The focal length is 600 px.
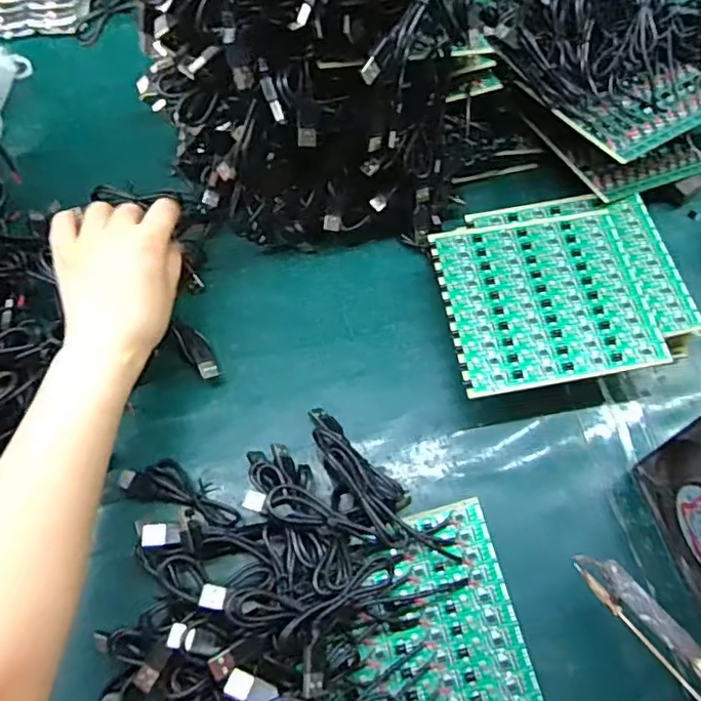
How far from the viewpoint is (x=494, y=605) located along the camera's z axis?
1.307 ft

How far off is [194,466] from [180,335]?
0.340ft

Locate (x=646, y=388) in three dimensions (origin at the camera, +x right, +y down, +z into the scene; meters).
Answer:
(0.237, 0.031, 0.456)

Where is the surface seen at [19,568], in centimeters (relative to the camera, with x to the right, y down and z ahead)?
(-16.8, 11.1, 33.2)

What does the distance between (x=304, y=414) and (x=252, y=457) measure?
0.051 m

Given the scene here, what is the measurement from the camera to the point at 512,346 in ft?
1.416

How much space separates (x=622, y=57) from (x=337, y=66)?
24.3 centimetres

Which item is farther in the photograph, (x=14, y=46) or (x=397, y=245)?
(x=14, y=46)

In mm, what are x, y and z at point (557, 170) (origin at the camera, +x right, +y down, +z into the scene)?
(200, -174, 551)

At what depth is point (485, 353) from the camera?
431 millimetres

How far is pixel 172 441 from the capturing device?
462 mm

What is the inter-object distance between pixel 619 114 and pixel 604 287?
149 millimetres

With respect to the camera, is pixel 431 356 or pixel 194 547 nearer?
pixel 194 547

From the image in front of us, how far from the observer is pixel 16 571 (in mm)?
331

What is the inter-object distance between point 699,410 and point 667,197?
204mm

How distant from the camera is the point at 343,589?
0.378m

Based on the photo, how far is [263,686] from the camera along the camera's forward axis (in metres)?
0.355

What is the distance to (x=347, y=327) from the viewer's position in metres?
0.496

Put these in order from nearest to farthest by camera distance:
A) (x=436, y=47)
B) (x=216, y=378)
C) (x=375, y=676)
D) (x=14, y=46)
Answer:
(x=375, y=676) < (x=436, y=47) < (x=216, y=378) < (x=14, y=46)

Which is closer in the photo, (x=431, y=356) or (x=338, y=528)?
(x=338, y=528)

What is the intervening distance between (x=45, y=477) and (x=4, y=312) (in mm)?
184

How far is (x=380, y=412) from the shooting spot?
467 mm

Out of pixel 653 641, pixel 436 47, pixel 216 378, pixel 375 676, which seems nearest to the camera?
pixel 653 641
